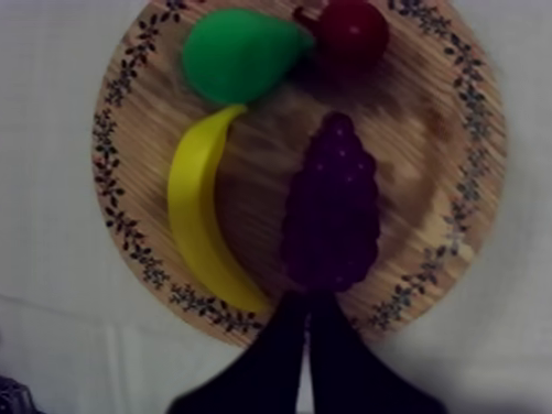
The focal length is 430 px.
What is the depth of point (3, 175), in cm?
31.6
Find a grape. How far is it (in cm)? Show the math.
Pixel: (329, 209)
Opposite edges: (287, 197), (378, 207)
Size in pixels = sqrt((378 - 287)^2 + (207 - 197)^2) = 92 px
Real size: about 5.7 cm
Distance = focal length * real size / size in pixels = 430 * 5.7 / 92 = 26.6 cm
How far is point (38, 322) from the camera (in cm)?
33.8
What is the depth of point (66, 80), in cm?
29.8
